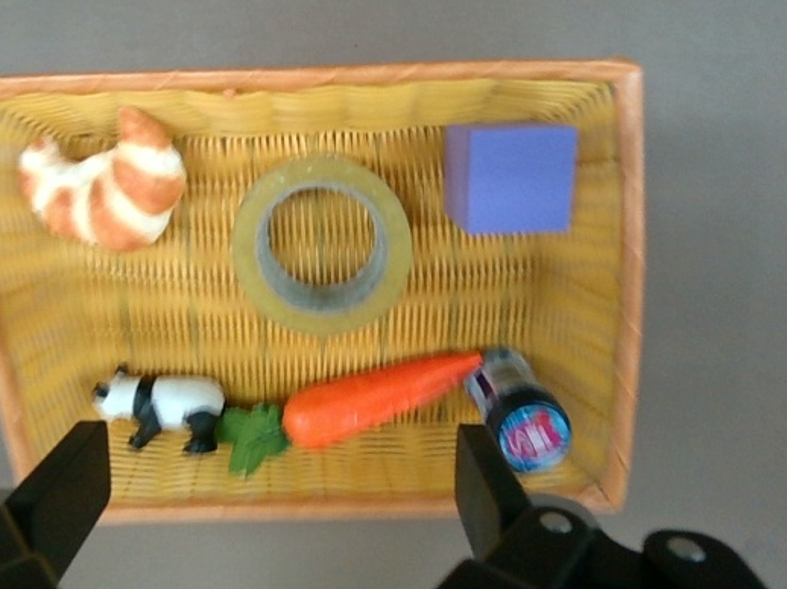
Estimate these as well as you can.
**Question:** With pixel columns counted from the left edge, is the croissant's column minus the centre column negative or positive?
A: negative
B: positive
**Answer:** A

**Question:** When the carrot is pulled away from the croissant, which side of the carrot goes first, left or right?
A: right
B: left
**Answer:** A

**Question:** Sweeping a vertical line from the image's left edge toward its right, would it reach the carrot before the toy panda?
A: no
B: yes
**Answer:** A

